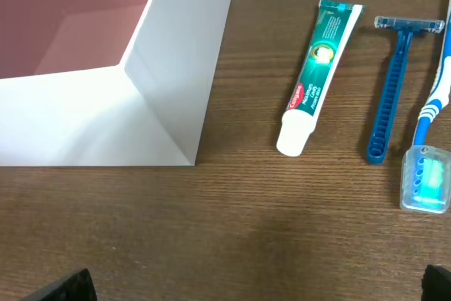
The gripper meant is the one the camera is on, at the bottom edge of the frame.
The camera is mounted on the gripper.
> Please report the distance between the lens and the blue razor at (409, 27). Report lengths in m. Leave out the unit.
0.223
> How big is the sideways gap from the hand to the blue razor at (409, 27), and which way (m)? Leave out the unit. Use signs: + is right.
0.109
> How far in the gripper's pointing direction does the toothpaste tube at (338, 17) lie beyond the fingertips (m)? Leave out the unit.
0.201
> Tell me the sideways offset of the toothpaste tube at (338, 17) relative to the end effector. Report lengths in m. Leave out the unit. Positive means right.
0.066
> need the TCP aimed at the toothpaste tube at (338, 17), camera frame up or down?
up
